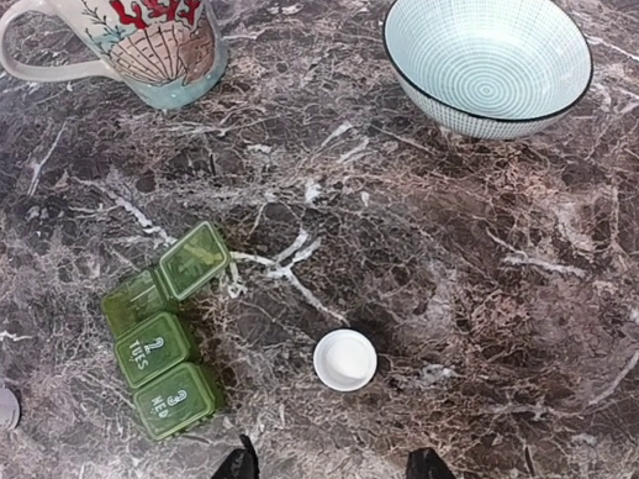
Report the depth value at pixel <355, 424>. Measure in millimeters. approx. 195 mm
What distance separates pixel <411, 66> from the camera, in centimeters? approx. 21.3 cm
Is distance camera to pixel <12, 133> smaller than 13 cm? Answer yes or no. no
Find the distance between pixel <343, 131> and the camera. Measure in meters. approx. 0.251 m
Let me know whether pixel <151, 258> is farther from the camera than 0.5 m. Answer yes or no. no
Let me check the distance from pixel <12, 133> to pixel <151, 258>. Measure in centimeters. approx. 23.2 cm
